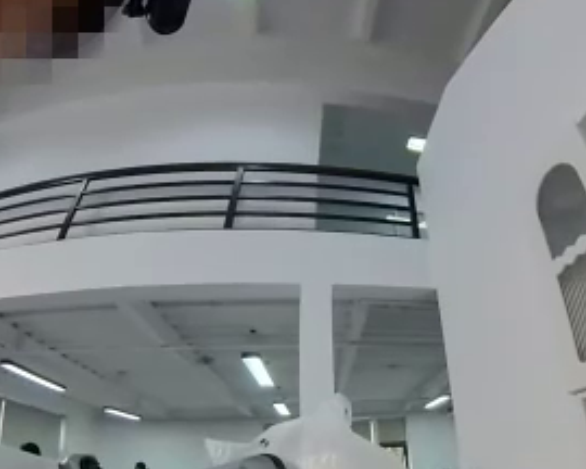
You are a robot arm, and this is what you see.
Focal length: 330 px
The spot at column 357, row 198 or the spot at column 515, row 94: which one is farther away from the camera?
the spot at column 357, row 198
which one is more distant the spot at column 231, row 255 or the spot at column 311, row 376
the spot at column 231, row 255
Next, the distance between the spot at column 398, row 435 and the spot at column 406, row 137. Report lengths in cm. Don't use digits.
four hundred forty-one centimetres
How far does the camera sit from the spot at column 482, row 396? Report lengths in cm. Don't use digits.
one hundred thirty centimetres
